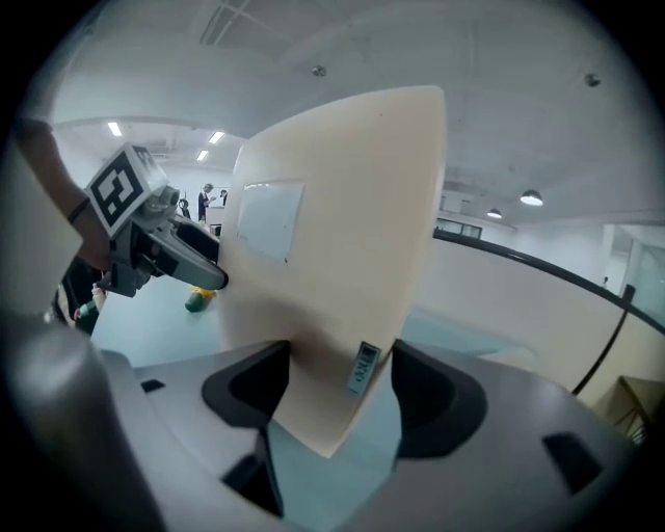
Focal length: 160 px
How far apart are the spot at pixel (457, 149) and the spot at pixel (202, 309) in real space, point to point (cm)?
Just about 540.0 cm.
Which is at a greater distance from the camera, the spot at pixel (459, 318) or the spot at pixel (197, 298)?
The spot at pixel (459, 318) is the farther one.
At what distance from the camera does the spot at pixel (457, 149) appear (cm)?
I'd estimate 298.5 cm.
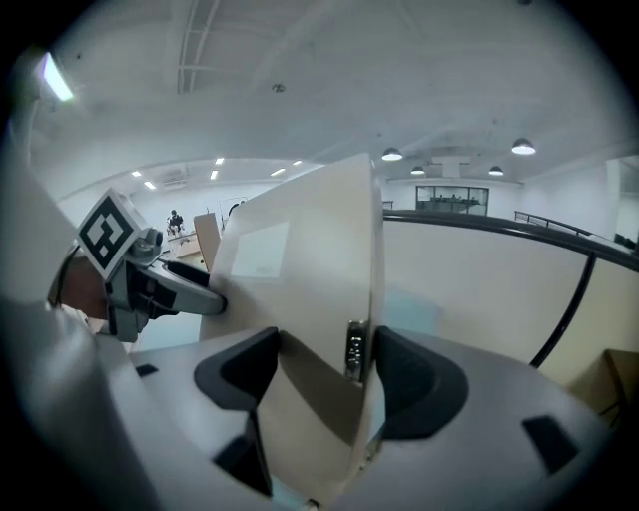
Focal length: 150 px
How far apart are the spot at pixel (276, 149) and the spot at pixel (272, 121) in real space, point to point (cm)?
Just about 60.4 cm.
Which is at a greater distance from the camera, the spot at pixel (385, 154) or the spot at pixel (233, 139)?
The spot at pixel (385, 154) is the farther one.
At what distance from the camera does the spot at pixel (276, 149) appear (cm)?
I'd estimate 283.8 cm.
